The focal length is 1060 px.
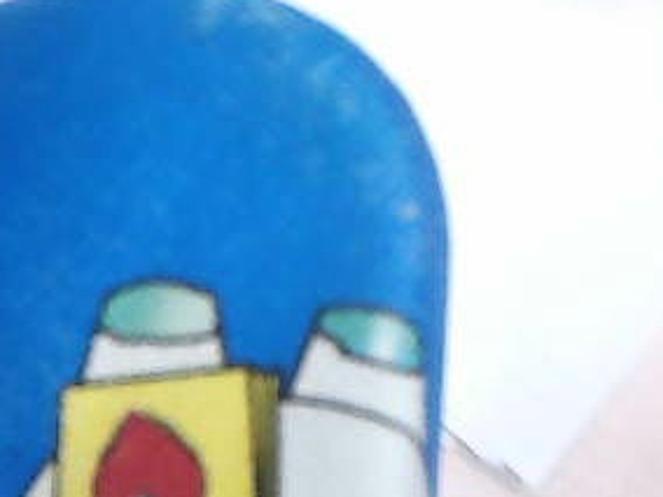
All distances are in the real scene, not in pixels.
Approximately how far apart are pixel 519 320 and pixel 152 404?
207mm

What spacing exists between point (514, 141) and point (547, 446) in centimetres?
8.4

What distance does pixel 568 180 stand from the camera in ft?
1.005

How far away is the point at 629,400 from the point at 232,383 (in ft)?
0.716

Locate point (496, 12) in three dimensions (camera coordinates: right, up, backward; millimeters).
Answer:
(46, 67, -314)

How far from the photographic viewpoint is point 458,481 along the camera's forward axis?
0.275 m

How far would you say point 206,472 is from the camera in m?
0.094

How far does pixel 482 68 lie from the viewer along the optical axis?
12.12 inches

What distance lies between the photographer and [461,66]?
30.6 centimetres

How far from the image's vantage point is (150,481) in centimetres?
9.3

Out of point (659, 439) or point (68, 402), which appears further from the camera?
point (659, 439)

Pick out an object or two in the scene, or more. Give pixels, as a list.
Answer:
- bright blue cartoon-printed glasses case [122, 463]

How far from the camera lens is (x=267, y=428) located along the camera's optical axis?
9.5 centimetres

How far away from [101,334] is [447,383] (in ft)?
0.638

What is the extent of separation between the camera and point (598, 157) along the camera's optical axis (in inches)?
12.24

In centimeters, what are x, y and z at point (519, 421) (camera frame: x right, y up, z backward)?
(4.8, -4.5, -28.4)
